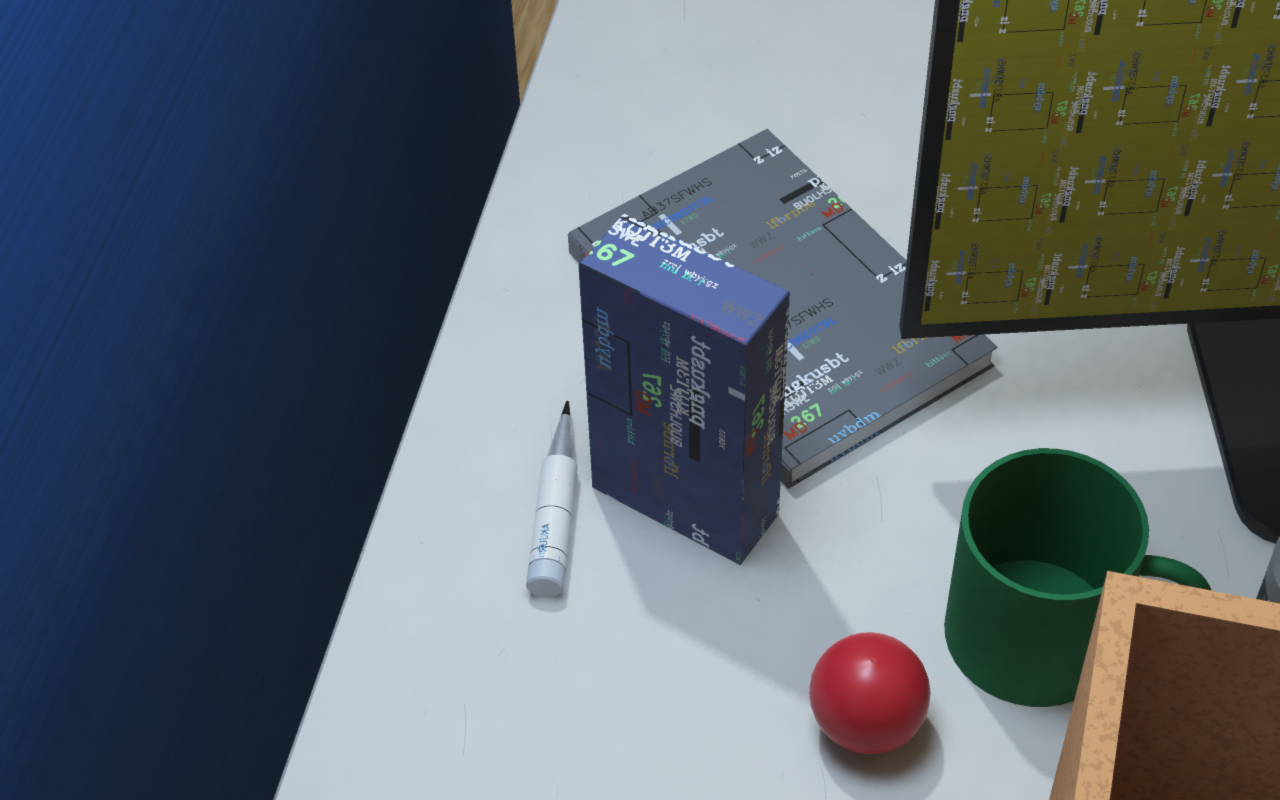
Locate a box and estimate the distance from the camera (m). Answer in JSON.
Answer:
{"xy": [684, 385], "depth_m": 1.043}

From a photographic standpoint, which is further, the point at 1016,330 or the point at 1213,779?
the point at 1016,330

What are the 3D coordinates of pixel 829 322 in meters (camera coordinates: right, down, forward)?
(0.102, -0.042, 1.206)

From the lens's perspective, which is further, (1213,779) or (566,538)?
(566,538)

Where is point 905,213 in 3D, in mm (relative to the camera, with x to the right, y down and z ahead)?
(152, -107, 1277)

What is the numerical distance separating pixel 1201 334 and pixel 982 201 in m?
0.231

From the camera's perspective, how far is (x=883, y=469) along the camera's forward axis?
116.5 cm

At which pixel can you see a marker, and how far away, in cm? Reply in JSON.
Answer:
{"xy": [553, 513], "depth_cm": 112.8}

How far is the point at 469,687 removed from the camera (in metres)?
1.088

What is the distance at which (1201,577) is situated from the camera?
102.8 cm

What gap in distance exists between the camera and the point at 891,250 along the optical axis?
1238 millimetres

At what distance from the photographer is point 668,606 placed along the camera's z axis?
1115 millimetres

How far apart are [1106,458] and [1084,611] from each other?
0.571ft

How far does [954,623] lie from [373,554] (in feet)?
0.970

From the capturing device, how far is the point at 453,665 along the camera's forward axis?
109.6 cm

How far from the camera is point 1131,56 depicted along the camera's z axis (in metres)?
0.966

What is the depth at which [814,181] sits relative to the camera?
127.2 cm

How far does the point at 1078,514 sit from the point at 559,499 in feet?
0.850
